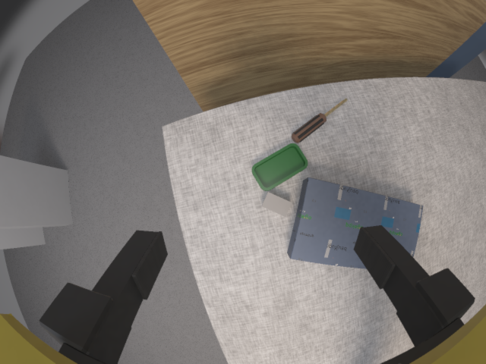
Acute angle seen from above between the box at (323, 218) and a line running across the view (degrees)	13
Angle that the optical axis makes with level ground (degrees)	82
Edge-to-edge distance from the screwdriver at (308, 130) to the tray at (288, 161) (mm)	4
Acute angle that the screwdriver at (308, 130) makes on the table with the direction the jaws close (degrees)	37
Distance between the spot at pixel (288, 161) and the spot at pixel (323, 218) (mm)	108
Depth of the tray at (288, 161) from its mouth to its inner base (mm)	11
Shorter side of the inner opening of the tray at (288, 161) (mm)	38
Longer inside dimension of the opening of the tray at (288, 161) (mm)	78
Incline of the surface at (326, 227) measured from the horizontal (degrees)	0
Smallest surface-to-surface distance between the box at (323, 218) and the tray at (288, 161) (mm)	14
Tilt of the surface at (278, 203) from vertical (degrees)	90
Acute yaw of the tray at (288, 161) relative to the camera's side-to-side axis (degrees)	30
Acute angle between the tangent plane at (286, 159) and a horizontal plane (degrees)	0
